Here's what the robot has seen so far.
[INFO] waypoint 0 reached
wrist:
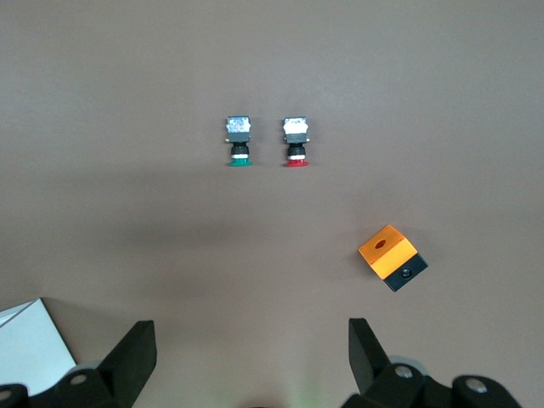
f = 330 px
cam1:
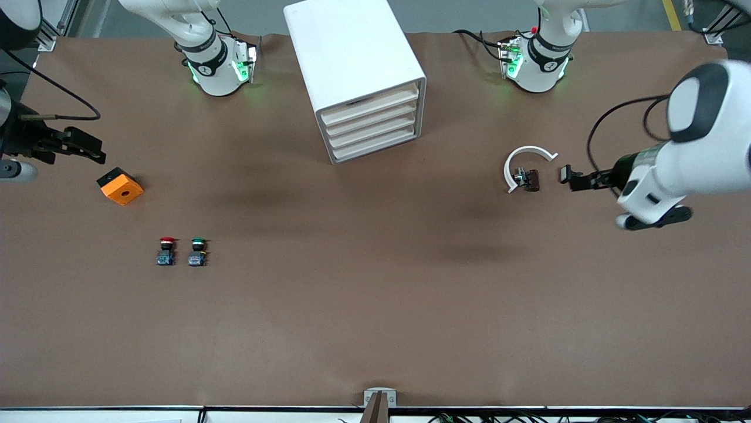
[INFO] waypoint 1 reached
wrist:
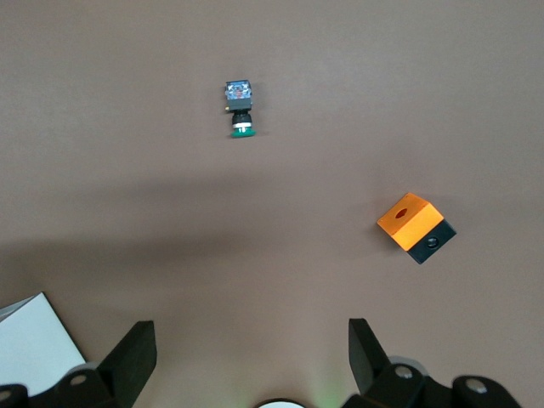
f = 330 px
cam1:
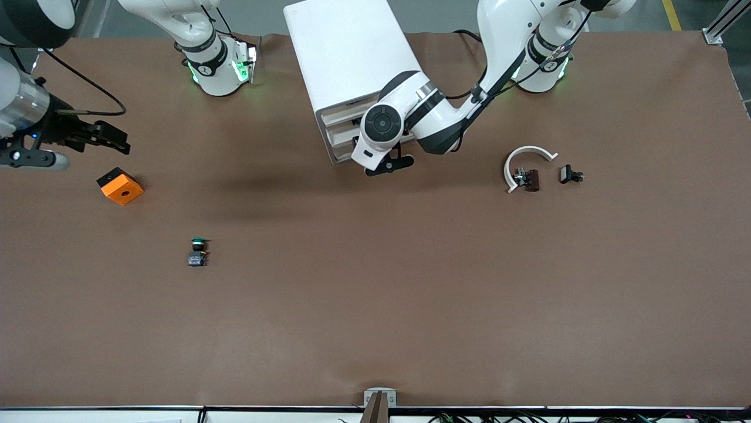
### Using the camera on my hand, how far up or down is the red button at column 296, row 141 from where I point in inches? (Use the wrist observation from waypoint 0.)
up by 4.7 inches

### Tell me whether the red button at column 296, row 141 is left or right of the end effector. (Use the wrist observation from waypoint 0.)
right

